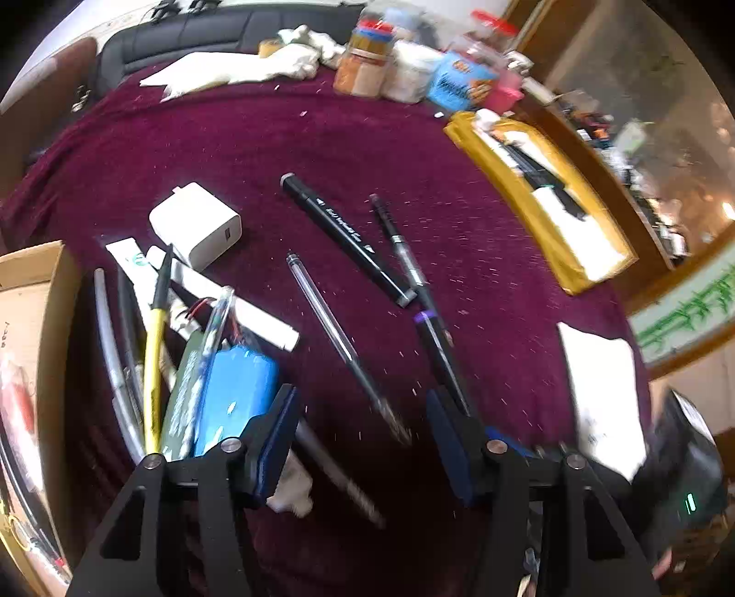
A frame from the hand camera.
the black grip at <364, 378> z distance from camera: 17.2cm
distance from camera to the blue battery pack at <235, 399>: 12.0cm
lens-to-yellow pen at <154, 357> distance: 12.0cm
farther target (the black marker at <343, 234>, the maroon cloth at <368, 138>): the maroon cloth
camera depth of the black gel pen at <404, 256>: 21.4cm
